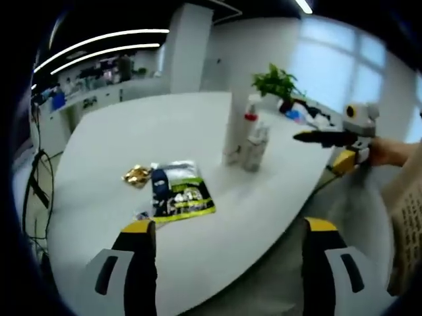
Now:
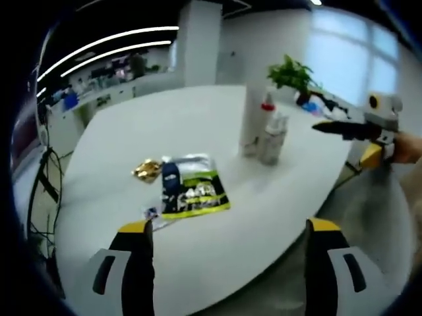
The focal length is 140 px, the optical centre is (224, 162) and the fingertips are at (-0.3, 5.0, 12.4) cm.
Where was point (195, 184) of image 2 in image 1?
[183, 189]
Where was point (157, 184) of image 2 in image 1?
[147, 189]
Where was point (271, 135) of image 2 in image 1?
[254, 144]
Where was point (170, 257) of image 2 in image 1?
[163, 258]
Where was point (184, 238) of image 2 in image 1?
[175, 240]
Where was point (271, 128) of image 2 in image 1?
[253, 137]
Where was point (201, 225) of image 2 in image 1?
[190, 227]
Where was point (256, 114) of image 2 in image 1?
[240, 124]
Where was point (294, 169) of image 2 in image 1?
[275, 177]
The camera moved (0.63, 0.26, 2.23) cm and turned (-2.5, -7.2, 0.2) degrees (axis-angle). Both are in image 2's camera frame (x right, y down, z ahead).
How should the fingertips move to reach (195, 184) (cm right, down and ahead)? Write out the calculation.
Same point in image 1: (183, 189)
Lens distortion: small
Without the rotation = (183, 189) rotated by (2.5, 7.2, -0.2) degrees = (202, 182)
Parallax in x = 202 - 195 = 7 px, too small to triangulate
Depth ≈ 25.9 cm
Right of the camera ≈ -5.5 cm
Down from the camera ≈ 4.2 cm
From the fingertips = (right, down, depth) - fingertips = (-5.5, 4.2, 25.9) - (-0.3, 5.0, 12.4) = (-5.2, -0.8, 13.5) cm
Would the fingertips close on that exact spot? no
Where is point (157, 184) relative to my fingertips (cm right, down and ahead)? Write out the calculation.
Same point in image 1: (147, 189)
Lens distortion: too large to triangulate
Depth ≈ 25.3 cm
Right of the camera ≈ -13.3 cm
Down from the camera ≈ 4.5 cm
From the fingertips = (right, down, depth) - fingertips = (-13.3, 4.5, 25.3) - (-0.3, 5.0, 12.4) = (-13.0, -0.5, 12.9) cm
Would the fingertips close on that exact spot? no
